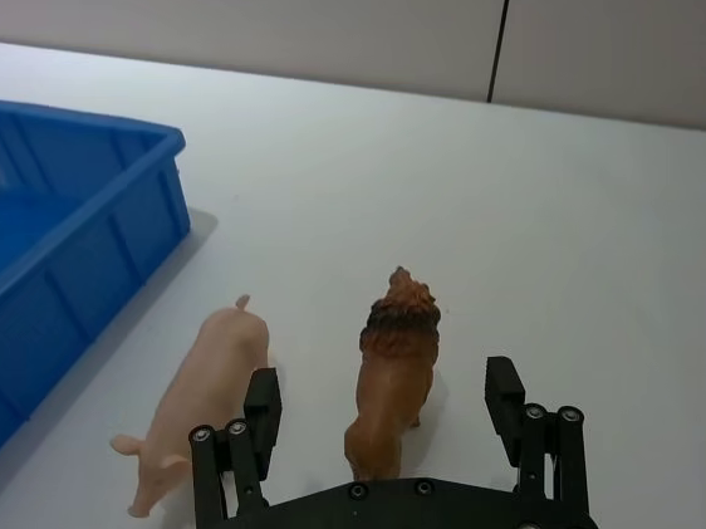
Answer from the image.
Query: How much extra distance from the camera does the table at pixel (x=597, y=224) have compared with the pig at pixel (x=201, y=383)?
Result: roughly 0.158 meters
Query: From the camera, how far is the box at pixel (x=45, y=263)?
Result: roughly 0.224 meters
Query: Determine whether the surface at (x=397, y=116) is positioned farther from the camera than the surface at (x=614, y=329).
Result: yes
Query: How far from the camera would you say the surface at (x=175, y=150) is?
Result: roughly 0.296 meters
Query: Say the depth of the surface at (x=136, y=385).
Result: roughly 0.256 meters
Query: I want to know how far the surface at (x=444, y=185) is from the camera.
Result: roughly 0.388 meters
